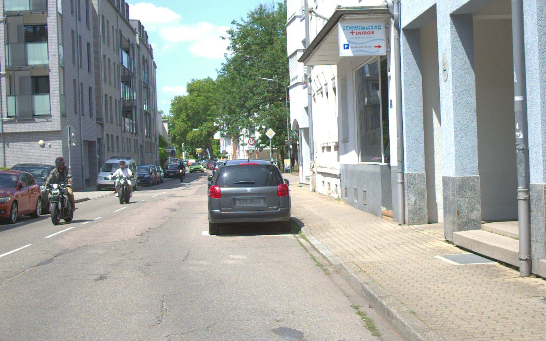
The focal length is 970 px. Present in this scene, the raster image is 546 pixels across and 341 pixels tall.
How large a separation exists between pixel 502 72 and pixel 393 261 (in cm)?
599

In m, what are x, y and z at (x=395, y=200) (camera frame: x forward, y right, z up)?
(20.44, 2.60, -0.70)

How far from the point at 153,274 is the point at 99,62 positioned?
52.6 m

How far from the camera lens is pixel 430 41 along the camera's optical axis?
1824cm

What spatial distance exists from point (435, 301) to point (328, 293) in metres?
1.89

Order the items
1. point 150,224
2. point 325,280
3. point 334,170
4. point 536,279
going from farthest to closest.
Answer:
point 334,170 → point 150,224 → point 325,280 → point 536,279

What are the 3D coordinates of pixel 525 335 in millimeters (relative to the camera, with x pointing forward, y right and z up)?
(7682, 2003, -1321)

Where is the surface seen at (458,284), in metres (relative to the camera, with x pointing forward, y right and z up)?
(10.79, 2.07, -1.30)

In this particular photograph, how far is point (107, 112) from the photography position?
68.7m

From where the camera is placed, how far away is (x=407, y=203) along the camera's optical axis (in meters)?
18.2

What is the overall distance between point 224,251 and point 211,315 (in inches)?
267

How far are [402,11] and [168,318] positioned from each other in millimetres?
10150

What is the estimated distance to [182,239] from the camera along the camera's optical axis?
62.7 ft

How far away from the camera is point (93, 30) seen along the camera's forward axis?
6156 centimetres

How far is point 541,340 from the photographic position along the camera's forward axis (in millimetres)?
7434

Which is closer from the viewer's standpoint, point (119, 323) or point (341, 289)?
point (119, 323)

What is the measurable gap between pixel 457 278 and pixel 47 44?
43.9 m

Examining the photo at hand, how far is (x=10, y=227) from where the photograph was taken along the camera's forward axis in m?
25.3

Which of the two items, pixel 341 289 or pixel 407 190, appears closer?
pixel 341 289

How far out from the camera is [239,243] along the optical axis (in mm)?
18168

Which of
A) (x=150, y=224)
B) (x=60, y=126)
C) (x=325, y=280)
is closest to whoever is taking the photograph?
(x=325, y=280)

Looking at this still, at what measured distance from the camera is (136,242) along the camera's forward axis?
1854cm
